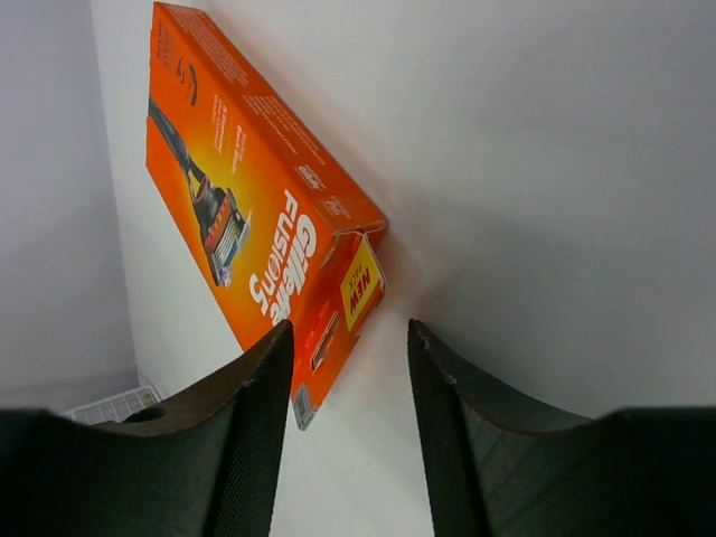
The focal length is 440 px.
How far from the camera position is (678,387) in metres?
0.093

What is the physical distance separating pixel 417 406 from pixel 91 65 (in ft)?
1.606

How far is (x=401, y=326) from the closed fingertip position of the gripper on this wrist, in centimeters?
1.9

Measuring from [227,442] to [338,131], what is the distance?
123 millimetres

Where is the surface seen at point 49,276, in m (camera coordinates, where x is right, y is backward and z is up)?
(-0.346, -0.488, -0.008)

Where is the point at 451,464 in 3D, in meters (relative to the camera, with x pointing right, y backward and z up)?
(0.020, -0.089, -0.040)

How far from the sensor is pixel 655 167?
89mm

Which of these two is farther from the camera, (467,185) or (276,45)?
(276,45)

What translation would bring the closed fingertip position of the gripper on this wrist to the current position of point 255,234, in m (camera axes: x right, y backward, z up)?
(-0.039, -0.029, 0.035)

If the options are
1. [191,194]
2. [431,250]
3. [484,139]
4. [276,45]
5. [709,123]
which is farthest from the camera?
[191,194]

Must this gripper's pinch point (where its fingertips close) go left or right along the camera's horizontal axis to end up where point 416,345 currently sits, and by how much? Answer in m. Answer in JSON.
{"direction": "right", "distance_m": 0.021}

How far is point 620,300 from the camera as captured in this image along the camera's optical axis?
0.098m

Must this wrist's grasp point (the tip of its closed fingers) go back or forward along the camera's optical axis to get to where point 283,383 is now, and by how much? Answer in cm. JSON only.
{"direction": "back", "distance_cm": 2.3}

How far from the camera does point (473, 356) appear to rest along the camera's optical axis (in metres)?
0.133

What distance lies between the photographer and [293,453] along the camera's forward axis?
244mm

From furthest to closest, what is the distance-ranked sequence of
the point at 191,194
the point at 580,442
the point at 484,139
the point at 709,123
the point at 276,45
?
the point at 191,194 → the point at 276,45 → the point at 484,139 → the point at 709,123 → the point at 580,442

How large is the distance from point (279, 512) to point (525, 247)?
0.809ft

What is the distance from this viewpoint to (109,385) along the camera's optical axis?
22.46 inches

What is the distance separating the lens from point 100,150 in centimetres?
47.2

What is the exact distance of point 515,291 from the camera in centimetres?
11.9

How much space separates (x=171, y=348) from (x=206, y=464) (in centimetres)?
37.8

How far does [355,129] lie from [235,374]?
9.8cm

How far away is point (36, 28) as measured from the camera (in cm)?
40.7

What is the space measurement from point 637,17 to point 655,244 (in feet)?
0.151

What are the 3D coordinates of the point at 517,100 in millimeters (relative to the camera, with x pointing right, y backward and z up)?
(40, -108, 42)

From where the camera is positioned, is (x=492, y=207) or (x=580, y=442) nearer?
(x=580, y=442)

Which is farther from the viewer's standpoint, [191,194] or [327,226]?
[191,194]
